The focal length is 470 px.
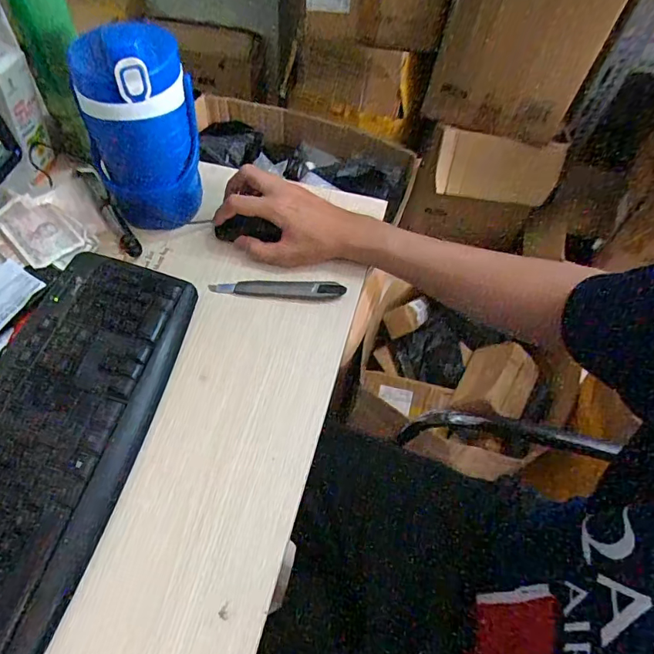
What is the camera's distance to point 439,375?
1.15 meters

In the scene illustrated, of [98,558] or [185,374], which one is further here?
[185,374]

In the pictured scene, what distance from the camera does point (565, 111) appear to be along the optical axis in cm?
115.3

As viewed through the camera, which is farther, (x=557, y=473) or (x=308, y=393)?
(x=557, y=473)

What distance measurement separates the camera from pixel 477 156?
1.24m

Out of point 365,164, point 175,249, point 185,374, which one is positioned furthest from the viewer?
point 365,164

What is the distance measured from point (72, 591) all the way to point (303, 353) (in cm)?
29.6

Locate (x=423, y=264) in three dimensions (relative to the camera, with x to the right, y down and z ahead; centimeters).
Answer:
(10.7, -7.2, 56.3)

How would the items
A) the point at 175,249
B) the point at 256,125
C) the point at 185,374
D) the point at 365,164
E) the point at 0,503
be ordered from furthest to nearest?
the point at 256,125, the point at 365,164, the point at 175,249, the point at 185,374, the point at 0,503

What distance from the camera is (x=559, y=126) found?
47.04 inches

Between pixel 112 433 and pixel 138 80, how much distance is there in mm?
320

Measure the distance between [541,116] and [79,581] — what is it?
4.111ft

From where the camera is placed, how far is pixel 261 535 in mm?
405

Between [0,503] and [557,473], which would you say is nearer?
[0,503]

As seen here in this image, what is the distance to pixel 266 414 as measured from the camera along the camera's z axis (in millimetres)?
472

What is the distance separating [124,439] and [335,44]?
0.97 metres

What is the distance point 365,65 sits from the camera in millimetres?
1176

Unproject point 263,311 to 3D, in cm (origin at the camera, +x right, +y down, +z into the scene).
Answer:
(-7.2, -1.6, 51.7)

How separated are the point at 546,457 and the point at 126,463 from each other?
494mm

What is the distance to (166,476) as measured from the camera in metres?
0.42

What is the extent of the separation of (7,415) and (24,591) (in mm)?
148

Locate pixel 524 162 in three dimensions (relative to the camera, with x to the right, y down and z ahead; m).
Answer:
(0.480, -0.407, 1.249)

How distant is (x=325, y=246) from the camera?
55.0 cm
